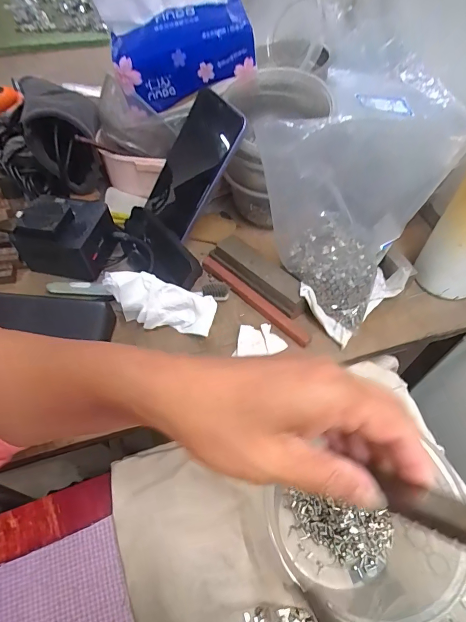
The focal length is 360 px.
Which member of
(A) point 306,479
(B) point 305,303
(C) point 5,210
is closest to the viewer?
(A) point 306,479

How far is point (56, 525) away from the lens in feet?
0.941

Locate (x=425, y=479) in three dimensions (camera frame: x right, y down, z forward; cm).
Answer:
(8.9, 7.8, 15.2)

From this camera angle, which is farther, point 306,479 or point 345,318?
point 345,318

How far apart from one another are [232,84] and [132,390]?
384 millimetres

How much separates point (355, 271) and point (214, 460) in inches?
10.34

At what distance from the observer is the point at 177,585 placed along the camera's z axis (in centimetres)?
24.7

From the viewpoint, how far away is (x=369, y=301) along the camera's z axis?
1.264 ft

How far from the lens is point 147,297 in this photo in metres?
0.346

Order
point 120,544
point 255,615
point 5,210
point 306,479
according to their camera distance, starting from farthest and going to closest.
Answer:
point 5,210, point 120,544, point 255,615, point 306,479

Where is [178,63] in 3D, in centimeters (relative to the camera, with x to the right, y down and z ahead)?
(-5.2, -23.9, 41.2)

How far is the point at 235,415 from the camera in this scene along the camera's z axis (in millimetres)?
143

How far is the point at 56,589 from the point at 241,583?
140 millimetres

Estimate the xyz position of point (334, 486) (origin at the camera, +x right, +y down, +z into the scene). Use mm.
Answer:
(45, 78, 147)

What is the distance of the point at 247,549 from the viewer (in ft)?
0.862

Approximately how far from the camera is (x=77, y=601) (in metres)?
0.245

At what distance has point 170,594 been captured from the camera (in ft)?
0.800

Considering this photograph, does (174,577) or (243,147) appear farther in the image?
(243,147)

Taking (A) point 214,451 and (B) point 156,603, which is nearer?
(A) point 214,451

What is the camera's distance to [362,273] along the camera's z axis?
0.354 meters

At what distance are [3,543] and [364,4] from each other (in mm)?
721

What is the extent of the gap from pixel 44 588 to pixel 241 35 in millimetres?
519

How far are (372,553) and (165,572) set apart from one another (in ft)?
0.552
